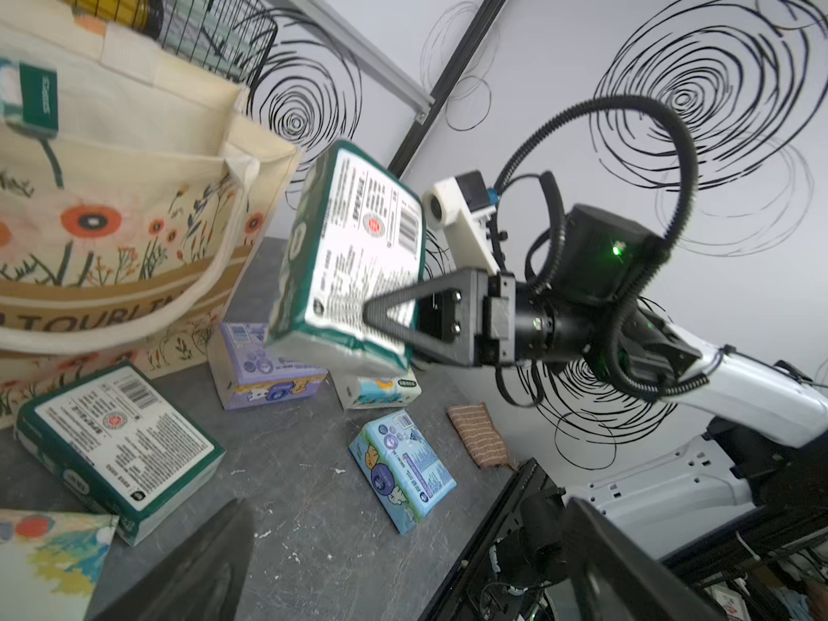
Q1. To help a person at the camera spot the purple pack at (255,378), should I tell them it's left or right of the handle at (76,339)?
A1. right

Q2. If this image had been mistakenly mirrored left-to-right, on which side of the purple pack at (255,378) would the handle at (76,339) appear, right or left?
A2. right

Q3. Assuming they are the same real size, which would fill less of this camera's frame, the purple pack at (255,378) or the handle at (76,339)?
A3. the purple pack

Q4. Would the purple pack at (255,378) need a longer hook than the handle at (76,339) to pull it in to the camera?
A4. yes

